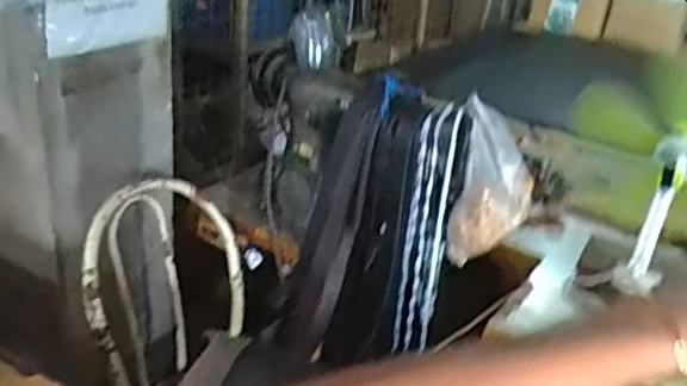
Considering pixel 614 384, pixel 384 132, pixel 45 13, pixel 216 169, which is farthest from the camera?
pixel 216 169

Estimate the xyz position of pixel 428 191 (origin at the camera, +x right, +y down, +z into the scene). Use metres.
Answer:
(0.163, -0.003, 1.387)

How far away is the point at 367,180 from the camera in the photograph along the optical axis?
4.730ft

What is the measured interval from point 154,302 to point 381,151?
68.1 centimetres

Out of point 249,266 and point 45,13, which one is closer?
point 45,13

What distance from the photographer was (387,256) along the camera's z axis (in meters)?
1.540

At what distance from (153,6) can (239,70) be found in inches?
23.65

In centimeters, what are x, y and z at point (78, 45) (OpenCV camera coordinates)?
(-52.6, -29.2, 143.8)

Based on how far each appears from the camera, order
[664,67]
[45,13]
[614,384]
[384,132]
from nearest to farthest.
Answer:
[614,384] < [45,13] < [384,132] < [664,67]

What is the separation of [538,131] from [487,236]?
3.552 ft

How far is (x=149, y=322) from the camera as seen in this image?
1.730 meters

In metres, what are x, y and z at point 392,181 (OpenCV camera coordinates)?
(0.101, -0.023, 1.473)

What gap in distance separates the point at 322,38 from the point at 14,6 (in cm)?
62.3

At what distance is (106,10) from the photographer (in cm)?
140.7

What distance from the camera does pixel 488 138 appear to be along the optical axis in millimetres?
1294

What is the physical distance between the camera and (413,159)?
1364mm

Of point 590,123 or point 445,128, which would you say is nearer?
point 445,128

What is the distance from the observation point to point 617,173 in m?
1.617

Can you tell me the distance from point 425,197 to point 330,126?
25.8 centimetres

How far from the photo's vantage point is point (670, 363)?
380 millimetres

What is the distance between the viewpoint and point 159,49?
59.63 inches

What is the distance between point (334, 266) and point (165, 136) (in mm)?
494

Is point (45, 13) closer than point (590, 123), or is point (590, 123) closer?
point (45, 13)
